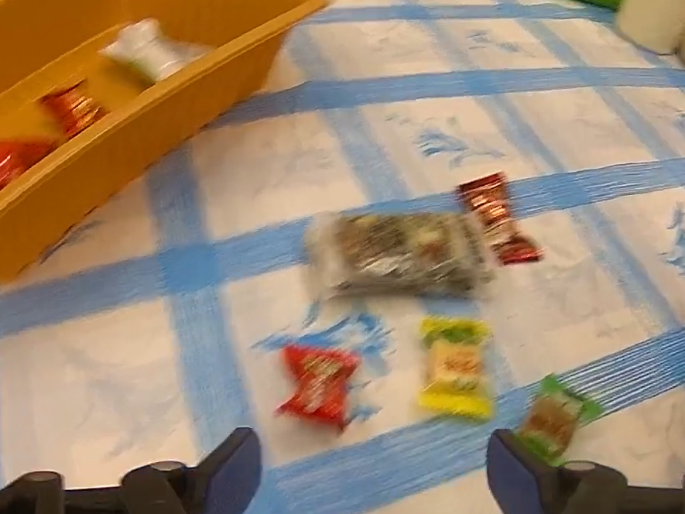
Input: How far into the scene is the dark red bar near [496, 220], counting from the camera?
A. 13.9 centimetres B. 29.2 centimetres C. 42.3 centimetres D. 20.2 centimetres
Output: B. 29.2 centimetres
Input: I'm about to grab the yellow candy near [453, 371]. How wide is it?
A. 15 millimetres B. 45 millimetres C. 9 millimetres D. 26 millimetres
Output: D. 26 millimetres
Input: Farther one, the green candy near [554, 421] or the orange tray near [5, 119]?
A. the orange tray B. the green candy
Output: A. the orange tray
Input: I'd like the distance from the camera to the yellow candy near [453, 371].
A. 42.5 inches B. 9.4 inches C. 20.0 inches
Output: B. 9.4 inches
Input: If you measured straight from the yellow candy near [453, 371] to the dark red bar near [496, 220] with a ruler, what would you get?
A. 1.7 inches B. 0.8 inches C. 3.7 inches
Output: C. 3.7 inches
